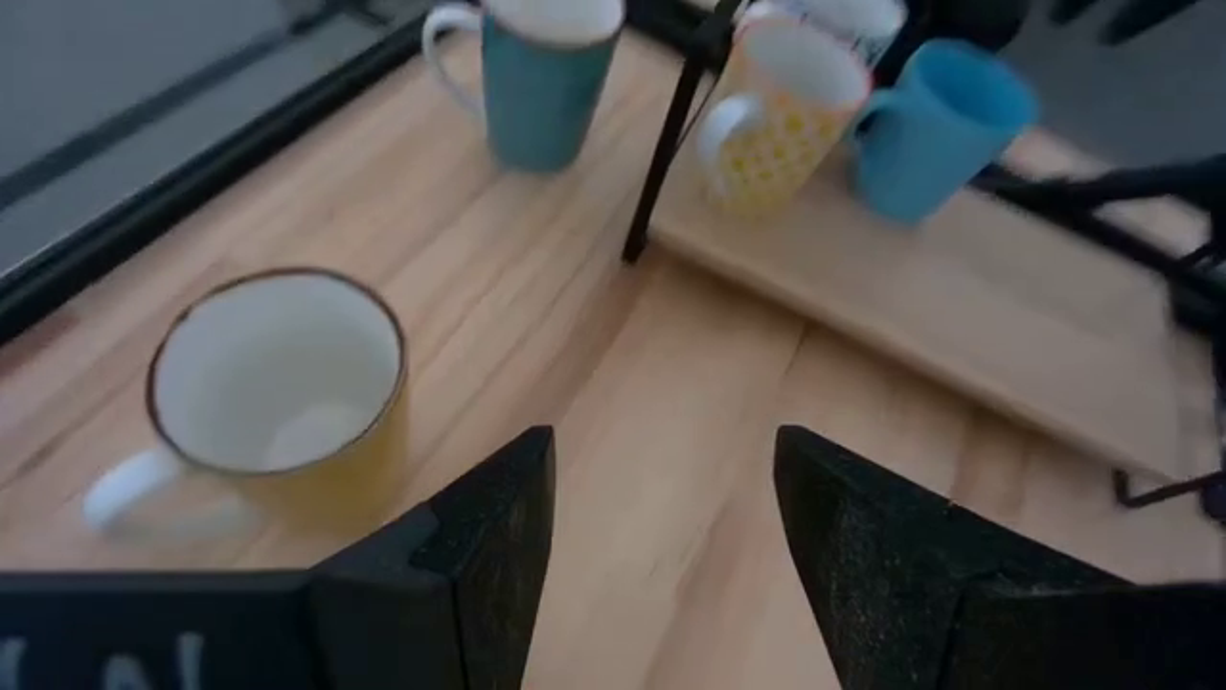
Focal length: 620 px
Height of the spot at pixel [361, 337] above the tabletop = 11.3 centimetres
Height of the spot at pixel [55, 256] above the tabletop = 1.7 centimetres
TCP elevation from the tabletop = 25.1 centimetres
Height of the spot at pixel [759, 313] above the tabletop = 0.0 centimetres
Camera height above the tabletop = 35.0 centimetres
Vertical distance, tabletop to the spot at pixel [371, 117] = 0.0 centimetres
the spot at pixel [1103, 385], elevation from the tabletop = 4.4 centimetres
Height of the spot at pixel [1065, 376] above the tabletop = 4.4 centimetres
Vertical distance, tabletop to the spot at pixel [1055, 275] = 4.2 centimetres
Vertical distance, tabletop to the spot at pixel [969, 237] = 4.2 centimetres
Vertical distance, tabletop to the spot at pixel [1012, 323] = 4.3 centimetres
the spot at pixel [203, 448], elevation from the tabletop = 11.3 centimetres
